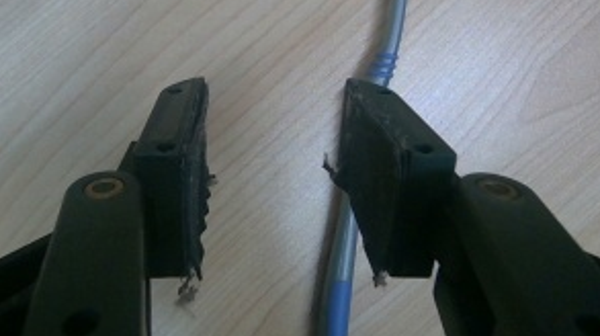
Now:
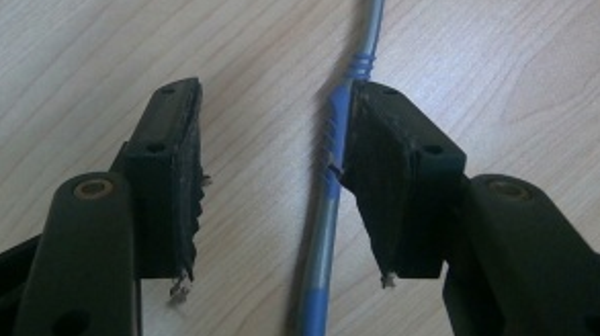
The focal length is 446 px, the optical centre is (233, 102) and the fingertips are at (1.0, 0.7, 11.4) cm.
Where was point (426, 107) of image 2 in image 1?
[446, 106]
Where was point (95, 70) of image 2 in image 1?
[127, 67]
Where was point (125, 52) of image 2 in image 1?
[156, 50]
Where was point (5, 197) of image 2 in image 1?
[38, 189]
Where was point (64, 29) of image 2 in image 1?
[98, 28]
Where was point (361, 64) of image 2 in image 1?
[384, 63]
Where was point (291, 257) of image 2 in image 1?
[315, 249]
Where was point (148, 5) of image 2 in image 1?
[178, 5]
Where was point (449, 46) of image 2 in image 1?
[468, 46]
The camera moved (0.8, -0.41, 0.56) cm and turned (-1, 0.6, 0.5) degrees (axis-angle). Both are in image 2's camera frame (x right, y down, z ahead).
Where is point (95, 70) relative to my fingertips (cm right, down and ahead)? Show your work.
Same point in image 1: (127, 67)
Lens distortion: small
Corrected for the turn = (127, 67) rotated by (1, -0.6, -0.5) degrees = (122, 60)
Parallax in x = 122 − 95 = 27 px
Pixels from centre = 122 − 233 = -111 px
Depth = (focal length × move right − pixels from centre × move ahead) ÷ parallax = (446 × 0.8 − (-111) × 0.56) ÷ 27 = (356.8 − (-62.16)) ÷ 27 = 418.96 ÷ 27 = 15.5 cm
Right of the camera = (x − centre x) × depth ÷ focal length = (95 − 233) × 15.5 ÷ 446 = -4.8 cm
Down from the camera = (y − centre y) × depth ÷ focal length = (70 − 102) × 15.5 ÷ 446 = -1.1 cm
From the fingertips = (right, down, depth) − fingertips = (-4.8, -1.1, 15.5) − (1.0, 0.7, 11.4) = (-5.8, -1.8, 4.1) cm
Between the fingers? no
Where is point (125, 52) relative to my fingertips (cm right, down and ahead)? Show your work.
Same point in image 1: (156, 50)
Lens distortion: small
Corrected for the turn = (156, 50) rotated by (1, -0.6, -0.5) degrees = (151, 43)
Parallax in x = 151 − 125 = 26 px
Pixels from centre = 151 − 233 = -82 px
Depth = (focal length × move right − pixels from centre × move ahead) ÷ parallax = (446 × 0.8 − (-82) × 0.56) ÷ 26 = (356.8 − (-45.92)) ÷ 26 = 402.72 ÷ 26 = 15.5 cm
Right of the camera = (x − centre x) × depth ÷ focal length = (125 − 233) × 15.5 ÷ 446 = -3.8 cm
Down from the camera = (y − centre y) × depth ÷ focal length = (52 − 102) × 15.5 ÷ 446 = -1.7 cm
From the fingertips = (right, down, depth) − fingertips = (-3.8, -1.7, 15.5) − (1.0, 0.7, 11.4) = (-4.8, -2.4, 4.1) cm
Between the fingers? no
